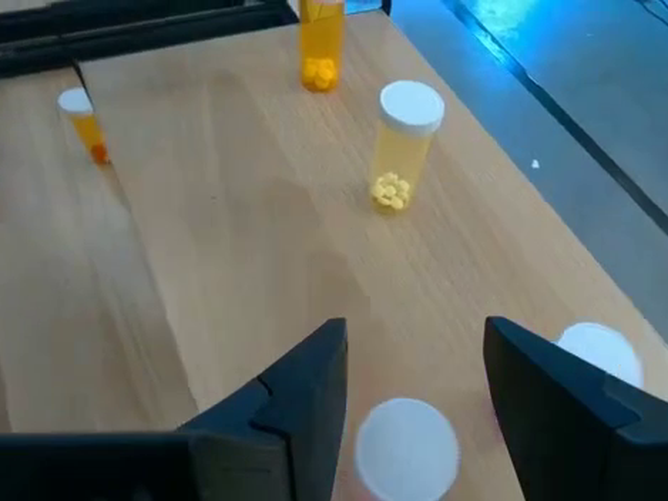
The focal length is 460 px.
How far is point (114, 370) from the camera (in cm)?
31.5
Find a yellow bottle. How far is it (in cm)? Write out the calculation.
Pixel: (315, 30)
Edges: (301, 46), (341, 46)
Size in the image = 341 - 301 = 40 px
Real size: about 2.2 cm
Depth = focal length * real size / size in the image = 460 * 2.2 / 40 = 25.3 cm
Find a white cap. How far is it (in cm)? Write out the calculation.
Pixel: (413, 107)
Edges: (381, 108), (443, 108)
Size in the image = 443 - 381 = 62 px
Real size: about 2.6 cm
Depth = focal length * real size / size in the image = 460 * 2.6 / 62 = 19.3 cm
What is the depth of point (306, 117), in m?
0.26
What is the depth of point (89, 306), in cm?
33.5
